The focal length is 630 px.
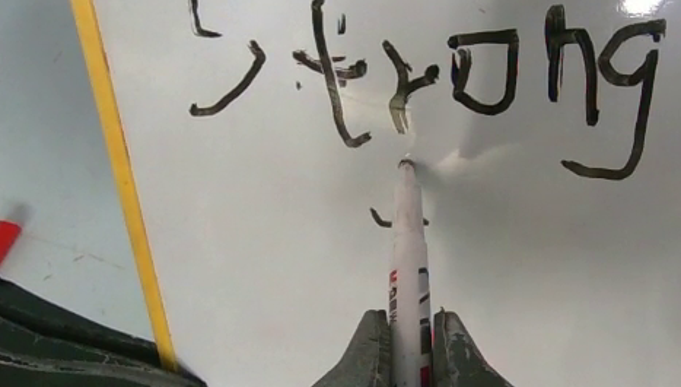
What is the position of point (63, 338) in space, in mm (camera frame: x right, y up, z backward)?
(-92, -49, -218)

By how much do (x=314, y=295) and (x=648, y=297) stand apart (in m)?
0.11

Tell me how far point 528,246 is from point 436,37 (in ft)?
0.22

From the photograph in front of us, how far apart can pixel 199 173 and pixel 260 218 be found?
23 mm

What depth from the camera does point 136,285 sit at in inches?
14.13

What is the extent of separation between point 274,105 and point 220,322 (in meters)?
0.09

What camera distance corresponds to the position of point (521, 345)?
205mm

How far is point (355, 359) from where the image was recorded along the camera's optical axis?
108 mm

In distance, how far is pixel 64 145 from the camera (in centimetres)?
39.2

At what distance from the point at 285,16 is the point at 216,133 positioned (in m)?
0.04

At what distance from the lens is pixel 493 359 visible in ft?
0.69

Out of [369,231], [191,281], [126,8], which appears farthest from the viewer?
[191,281]

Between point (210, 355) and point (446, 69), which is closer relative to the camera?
point (446, 69)

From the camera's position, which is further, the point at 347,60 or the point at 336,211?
the point at 336,211

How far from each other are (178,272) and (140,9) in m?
0.09

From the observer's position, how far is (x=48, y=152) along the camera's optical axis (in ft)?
1.29

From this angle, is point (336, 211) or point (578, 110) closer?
point (578, 110)

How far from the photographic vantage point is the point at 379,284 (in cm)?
20.4

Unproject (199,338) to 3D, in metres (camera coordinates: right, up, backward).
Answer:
(-0.051, -0.053, -0.233)

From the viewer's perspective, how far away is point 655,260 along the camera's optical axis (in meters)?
0.18

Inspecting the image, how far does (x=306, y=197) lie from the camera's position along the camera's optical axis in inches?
7.62

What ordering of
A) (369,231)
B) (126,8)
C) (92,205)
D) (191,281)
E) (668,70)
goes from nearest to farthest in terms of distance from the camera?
(668,70) → (126,8) → (369,231) → (191,281) → (92,205)

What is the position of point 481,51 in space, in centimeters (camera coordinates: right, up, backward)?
(3.7, 3.6, -16.2)
